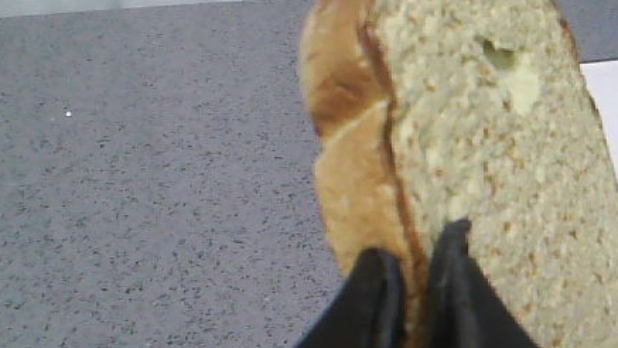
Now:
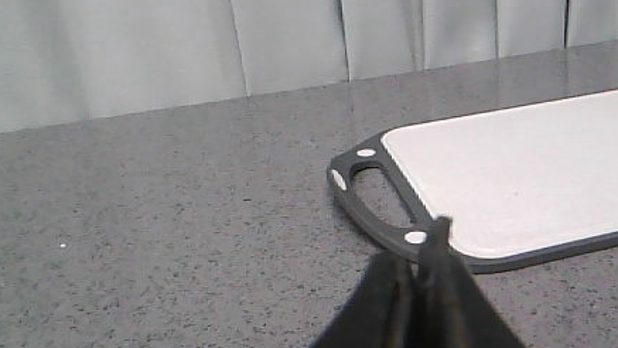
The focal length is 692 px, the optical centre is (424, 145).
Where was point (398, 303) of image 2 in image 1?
on the gripper
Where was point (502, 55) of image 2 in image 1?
out of view
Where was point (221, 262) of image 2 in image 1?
[246, 244]
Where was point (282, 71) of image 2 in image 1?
out of view
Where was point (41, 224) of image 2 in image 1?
[67, 159]
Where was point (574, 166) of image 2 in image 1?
out of view
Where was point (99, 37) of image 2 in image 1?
out of view
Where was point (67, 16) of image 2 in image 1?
out of view
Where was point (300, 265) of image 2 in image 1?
[326, 262]
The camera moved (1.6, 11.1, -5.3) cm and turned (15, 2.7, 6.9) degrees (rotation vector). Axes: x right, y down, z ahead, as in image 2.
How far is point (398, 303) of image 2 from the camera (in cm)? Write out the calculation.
Same point in image 1: it moves with the camera, so can't triangulate
Estimated depth ≈ 10.7 cm
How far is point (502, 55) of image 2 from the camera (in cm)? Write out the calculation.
Same point in image 1: out of view, so can't triangulate
Estimated depth ≈ 85.7 cm
